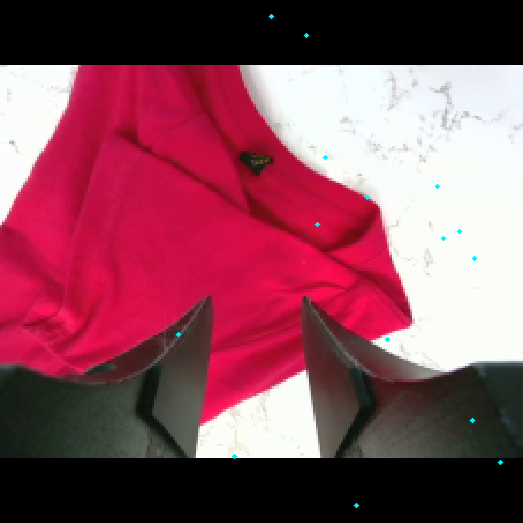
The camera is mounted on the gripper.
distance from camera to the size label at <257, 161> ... 19.6 centimeters.
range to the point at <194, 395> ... 10.7 centimeters.
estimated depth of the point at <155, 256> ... 22.4 centimeters.
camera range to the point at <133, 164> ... 20.2 centimeters.
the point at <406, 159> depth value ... 19.1 centimeters.
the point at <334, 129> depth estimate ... 19.0 centimeters.
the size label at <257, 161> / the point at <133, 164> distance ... 7.9 centimeters.
